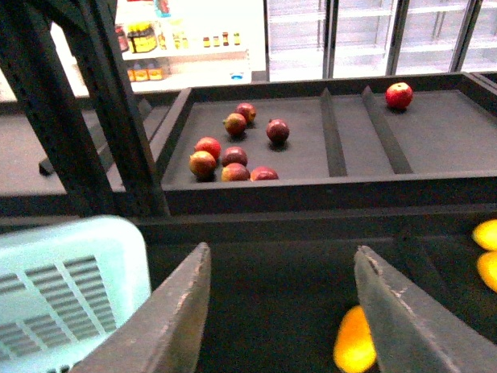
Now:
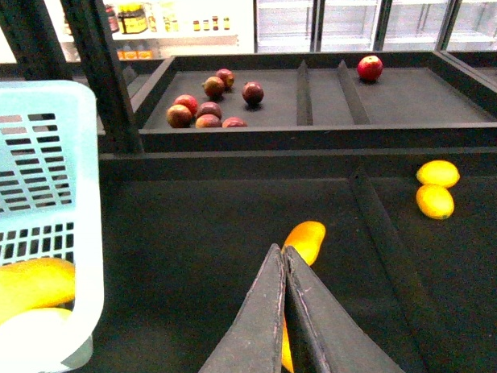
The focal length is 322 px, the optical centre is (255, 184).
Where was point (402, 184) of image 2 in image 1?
[456, 246]
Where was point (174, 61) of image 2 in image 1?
[191, 93]
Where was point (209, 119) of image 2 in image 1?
[236, 170]
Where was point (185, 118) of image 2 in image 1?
[209, 166]
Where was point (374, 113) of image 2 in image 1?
[411, 151]
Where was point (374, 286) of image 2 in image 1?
out of view
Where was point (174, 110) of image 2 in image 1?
[197, 158]
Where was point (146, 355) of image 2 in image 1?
out of view
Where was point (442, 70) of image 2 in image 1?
[477, 95]
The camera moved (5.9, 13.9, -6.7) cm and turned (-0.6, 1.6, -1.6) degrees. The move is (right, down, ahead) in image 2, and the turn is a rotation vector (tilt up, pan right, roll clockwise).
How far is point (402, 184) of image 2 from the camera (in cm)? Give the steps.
Match in image 1: (456, 246)
Lens distortion: small
Corrected for the turn = (456, 246) rotated by (0.6, -1.6, 1.6) degrees = (442, 247)
Disparity in y = 247 − 184 = 63 px
Pixels from centre = 247 − 184 = 63 px
Depth = (focal length × move down − pixels from centre × move ahead) / disparity = (322 × 13.9 − 63 × (-6.7)) / 63 = (4475.8 − (-422.1)) / 63 = 4897.9 / 63 = 77.7 cm
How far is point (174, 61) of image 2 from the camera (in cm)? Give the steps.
Match in image 1: (191, 93)
Lens distortion: small
Corrected for the turn = (191, 93) rotated by (0.6, -1.6, 1.6) degrees = (184, 87)
Disparity in y = 87 − 61 = 26 px
Pixels from centre = 87 − 184 = -97 px
Depth = (focal length × move down − pixels from centre × move ahead) / disparity = (322 × 13.9 − (-97) × (-6.7)) / 26 = (4475.8 − 649.9) / 26 = 3825.9 / 26 = 147.2 cm
